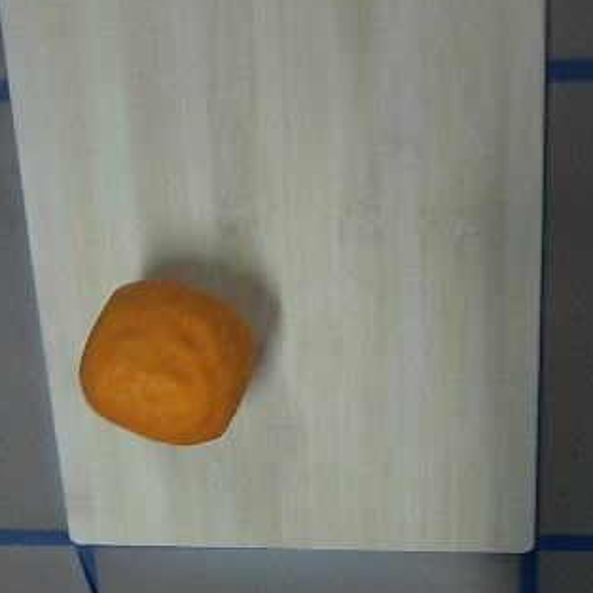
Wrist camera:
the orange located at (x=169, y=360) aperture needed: 3 inches.
